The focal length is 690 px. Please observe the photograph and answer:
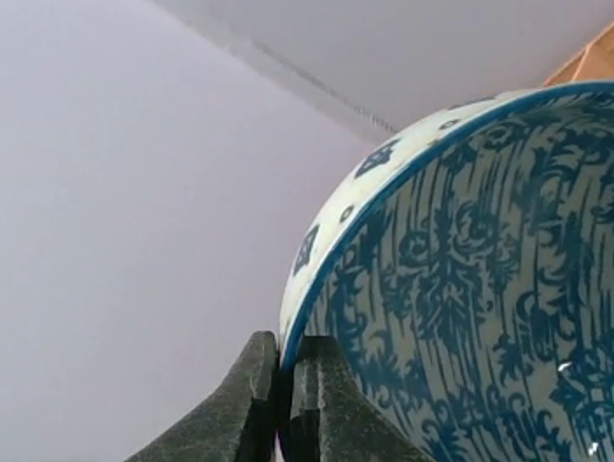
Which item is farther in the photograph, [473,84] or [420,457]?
[473,84]

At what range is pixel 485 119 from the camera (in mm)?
127

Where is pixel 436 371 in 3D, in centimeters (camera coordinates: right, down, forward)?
(3.4, 3.7, 17.9)

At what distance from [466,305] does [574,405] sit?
0.140 feet

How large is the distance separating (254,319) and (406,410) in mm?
427

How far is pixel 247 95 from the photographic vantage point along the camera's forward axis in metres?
0.667

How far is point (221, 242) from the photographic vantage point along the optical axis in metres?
0.609

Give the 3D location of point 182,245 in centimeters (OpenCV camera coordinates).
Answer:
(-10.7, 1.3, 59.9)

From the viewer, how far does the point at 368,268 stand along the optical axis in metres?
0.165

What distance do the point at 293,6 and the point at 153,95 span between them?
0.151m

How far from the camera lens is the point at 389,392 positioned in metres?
0.173

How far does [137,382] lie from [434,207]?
1.430 ft

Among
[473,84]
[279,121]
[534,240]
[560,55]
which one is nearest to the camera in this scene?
[534,240]

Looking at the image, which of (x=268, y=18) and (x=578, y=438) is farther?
(x=268, y=18)

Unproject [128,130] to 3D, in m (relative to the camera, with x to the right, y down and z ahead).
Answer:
(-0.159, -0.089, 0.621)

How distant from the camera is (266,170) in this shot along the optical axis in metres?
0.646

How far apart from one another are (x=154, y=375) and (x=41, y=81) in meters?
0.277

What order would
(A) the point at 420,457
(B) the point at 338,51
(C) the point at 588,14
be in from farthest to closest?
1. (B) the point at 338,51
2. (C) the point at 588,14
3. (A) the point at 420,457

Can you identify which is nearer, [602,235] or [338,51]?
[602,235]

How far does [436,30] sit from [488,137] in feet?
1.362

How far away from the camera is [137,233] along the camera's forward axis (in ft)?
1.940

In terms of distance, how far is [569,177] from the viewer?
0.170 meters

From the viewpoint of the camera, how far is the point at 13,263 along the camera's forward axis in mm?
554
